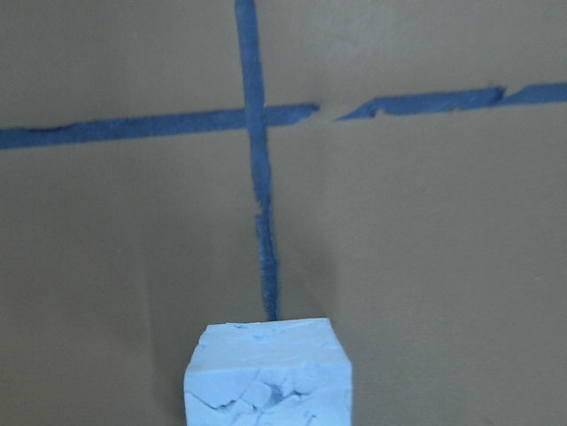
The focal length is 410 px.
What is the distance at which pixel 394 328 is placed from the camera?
0.211 m

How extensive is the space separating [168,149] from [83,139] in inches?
1.62

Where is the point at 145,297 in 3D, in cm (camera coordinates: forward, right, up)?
(20.3, -6.8, -4.1)

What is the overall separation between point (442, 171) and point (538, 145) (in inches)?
2.07

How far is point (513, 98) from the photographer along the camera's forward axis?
212 mm

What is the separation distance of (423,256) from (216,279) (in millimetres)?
105

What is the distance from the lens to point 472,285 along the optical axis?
0.213 metres

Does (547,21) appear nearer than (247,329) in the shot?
No

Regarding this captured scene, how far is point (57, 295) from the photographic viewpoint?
0.659 feet

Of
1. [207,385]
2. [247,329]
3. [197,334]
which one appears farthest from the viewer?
[197,334]

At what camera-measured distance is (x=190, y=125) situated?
20.3 centimetres

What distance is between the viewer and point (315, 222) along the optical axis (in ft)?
0.681

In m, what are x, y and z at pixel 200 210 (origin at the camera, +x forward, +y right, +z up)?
(0.204, -0.041, 0.002)

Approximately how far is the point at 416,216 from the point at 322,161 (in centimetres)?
5.6

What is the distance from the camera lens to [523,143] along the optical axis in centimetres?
21.3

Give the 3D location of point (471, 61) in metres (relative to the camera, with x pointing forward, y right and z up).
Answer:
(0.210, 0.096, 0.078)

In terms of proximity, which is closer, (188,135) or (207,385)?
(207,385)

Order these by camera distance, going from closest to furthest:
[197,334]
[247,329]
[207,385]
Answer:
[207,385] → [247,329] → [197,334]

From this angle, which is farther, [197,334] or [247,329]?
[197,334]

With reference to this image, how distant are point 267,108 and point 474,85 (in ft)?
0.349

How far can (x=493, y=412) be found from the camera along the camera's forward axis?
0.214 m

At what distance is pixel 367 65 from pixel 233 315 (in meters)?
0.142

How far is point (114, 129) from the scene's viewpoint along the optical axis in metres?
0.201
